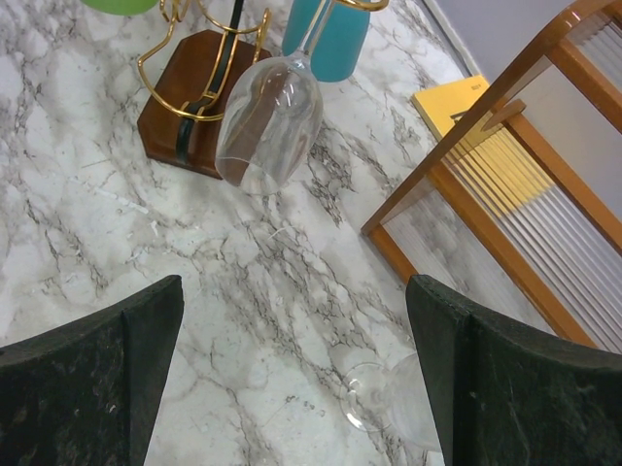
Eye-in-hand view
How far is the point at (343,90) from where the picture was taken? Estimated at 552 millimetres.
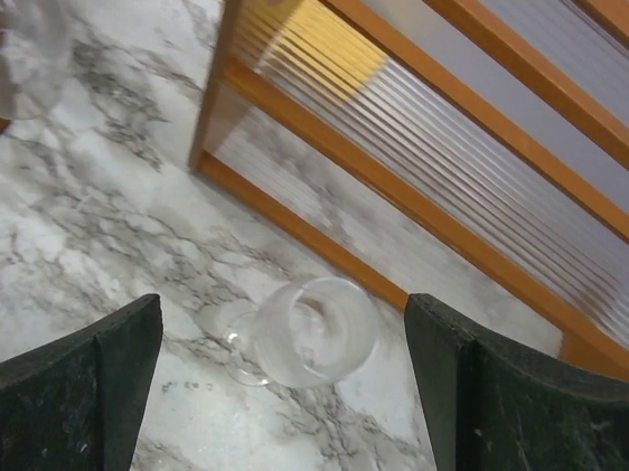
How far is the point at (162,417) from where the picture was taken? Estimated at 359 millimetres.
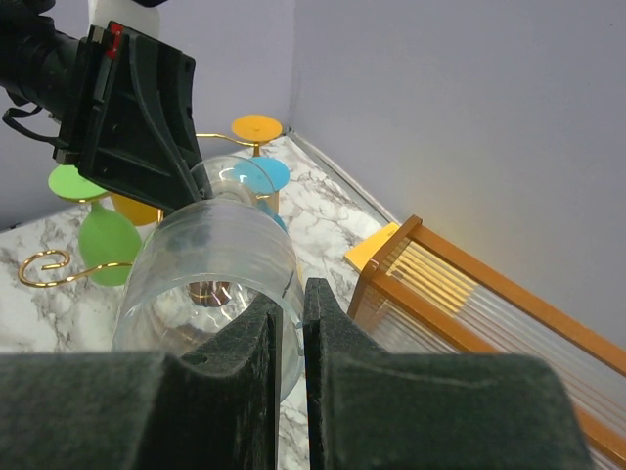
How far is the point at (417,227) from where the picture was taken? Estimated at 418 millimetres.
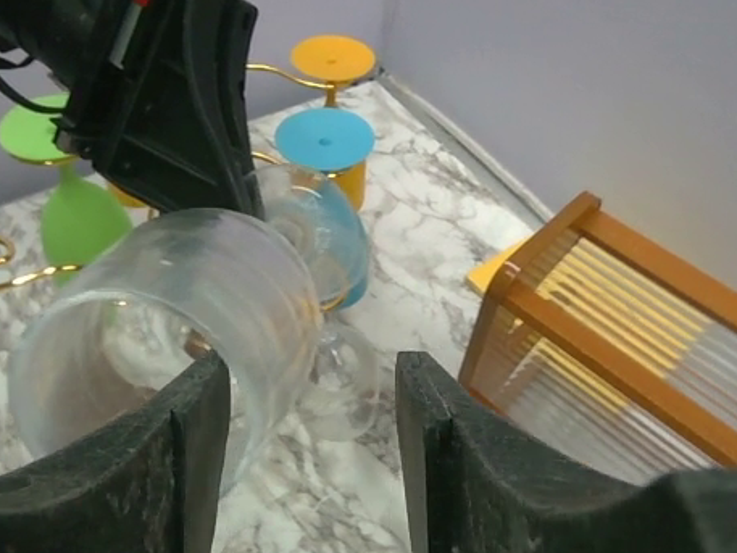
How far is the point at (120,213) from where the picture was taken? Estimated at 548 millimetres.
